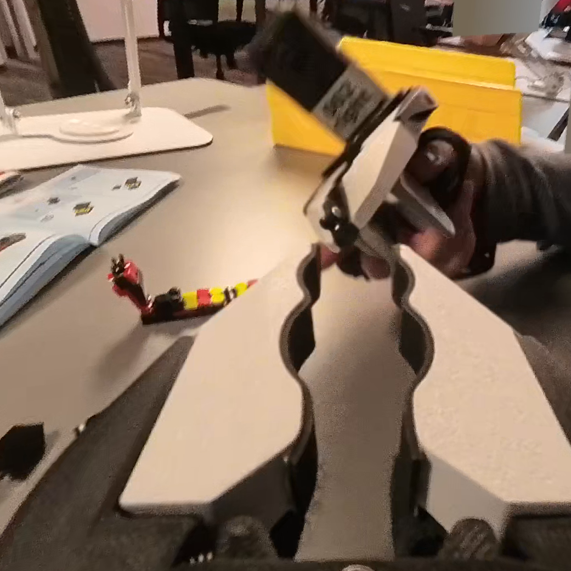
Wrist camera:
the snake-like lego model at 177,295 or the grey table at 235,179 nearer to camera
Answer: The snake-like lego model.
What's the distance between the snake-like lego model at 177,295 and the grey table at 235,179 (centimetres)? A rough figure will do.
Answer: 22 centimetres.
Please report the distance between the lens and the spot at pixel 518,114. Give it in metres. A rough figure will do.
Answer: 0.41 metres.
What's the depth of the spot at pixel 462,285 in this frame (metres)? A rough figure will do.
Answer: 0.32 metres.
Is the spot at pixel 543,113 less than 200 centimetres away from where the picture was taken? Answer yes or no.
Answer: Yes.
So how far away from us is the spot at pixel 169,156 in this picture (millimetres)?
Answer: 515 millimetres.
